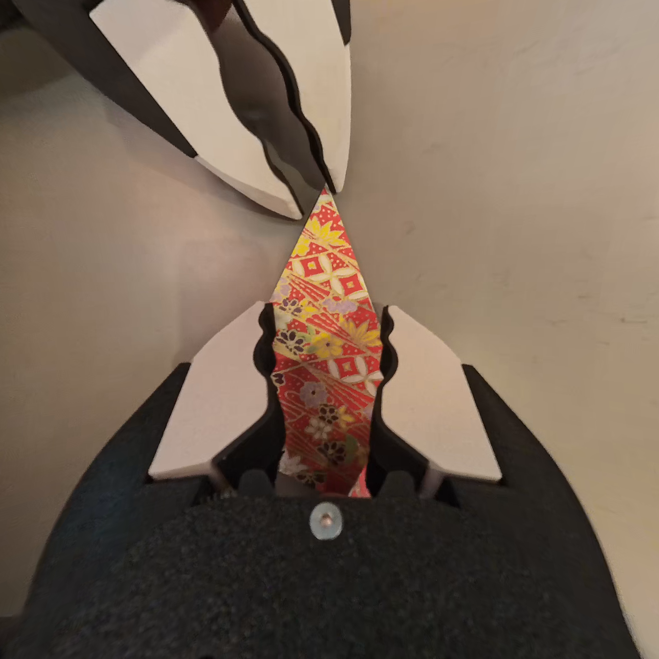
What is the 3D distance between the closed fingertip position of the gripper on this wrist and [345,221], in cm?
5.1

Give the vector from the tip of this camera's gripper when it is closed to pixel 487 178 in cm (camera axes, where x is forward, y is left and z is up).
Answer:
(0.8, -8.7, 7.1)

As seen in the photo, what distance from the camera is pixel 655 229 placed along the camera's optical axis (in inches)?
5.72

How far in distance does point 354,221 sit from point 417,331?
0.258ft

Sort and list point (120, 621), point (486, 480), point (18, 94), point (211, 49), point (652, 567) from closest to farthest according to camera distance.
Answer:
point (120, 621) → point (486, 480) → point (211, 49) → point (652, 567) → point (18, 94)

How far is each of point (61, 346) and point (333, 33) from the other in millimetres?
199

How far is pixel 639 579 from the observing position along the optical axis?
139 mm

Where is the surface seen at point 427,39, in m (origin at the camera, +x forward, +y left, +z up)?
(0.154, -0.055, 0.162)

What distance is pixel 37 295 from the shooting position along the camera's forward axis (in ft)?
0.518

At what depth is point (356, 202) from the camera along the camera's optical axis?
0.153m

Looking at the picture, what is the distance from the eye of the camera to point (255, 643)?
3.7cm

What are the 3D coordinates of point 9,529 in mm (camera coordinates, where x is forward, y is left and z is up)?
(153, 177, -111)

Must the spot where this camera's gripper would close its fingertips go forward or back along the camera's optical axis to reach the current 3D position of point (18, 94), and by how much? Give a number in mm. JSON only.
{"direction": "forward", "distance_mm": 20}

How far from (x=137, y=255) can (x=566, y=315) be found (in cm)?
23.7

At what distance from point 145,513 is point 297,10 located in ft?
0.484

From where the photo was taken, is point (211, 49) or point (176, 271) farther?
point (176, 271)

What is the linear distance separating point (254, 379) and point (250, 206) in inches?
4.44

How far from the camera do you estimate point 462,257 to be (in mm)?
150

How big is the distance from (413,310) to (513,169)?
0.093 metres

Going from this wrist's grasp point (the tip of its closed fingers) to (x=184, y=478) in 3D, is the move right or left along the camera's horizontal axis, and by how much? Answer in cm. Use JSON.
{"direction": "left", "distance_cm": 3.0}

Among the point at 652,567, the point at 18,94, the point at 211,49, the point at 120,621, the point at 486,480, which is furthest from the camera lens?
the point at 18,94

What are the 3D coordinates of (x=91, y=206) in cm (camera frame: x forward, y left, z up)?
(15.9, 13.7, 7.0)

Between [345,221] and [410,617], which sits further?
[345,221]

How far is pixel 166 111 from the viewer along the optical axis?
9.7cm

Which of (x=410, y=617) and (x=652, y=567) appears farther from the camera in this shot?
(x=652, y=567)

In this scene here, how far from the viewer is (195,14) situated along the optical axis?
8.4 centimetres

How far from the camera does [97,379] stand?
155 millimetres
